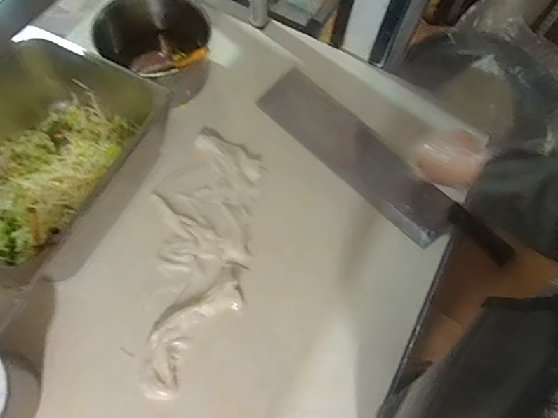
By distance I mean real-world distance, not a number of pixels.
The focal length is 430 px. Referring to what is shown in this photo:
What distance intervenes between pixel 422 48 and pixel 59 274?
104.1 cm

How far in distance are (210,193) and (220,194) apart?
0.053ft

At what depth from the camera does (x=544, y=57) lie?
116.3 cm

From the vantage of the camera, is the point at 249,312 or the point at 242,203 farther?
the point at 242,203

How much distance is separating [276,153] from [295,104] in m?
0.120

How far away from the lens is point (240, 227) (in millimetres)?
684

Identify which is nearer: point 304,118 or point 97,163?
point 97,163

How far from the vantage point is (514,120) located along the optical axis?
43.03 inches

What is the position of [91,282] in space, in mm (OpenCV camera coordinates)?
(-277, 110, 637)

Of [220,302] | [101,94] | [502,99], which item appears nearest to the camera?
[220,302]

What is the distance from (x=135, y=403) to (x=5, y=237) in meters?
0.299

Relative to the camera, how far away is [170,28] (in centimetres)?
79.1

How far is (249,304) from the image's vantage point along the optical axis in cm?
64.4

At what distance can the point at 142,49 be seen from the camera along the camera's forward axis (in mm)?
922

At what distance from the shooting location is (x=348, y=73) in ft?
2.728

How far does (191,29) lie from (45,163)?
346mm

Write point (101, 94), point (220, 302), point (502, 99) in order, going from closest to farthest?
point (220, 302)
point (101, 94)
point (502, 99)

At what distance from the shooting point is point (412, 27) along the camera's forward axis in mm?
1132

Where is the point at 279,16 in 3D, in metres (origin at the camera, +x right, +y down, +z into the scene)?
(0.000, -0.400, 0.894)

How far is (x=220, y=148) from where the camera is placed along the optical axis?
743mm

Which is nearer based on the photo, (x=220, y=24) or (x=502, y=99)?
(x=220, y=24)

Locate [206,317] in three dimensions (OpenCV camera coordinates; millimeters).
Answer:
(-105, 157, 624)

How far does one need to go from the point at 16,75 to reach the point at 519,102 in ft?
3.760
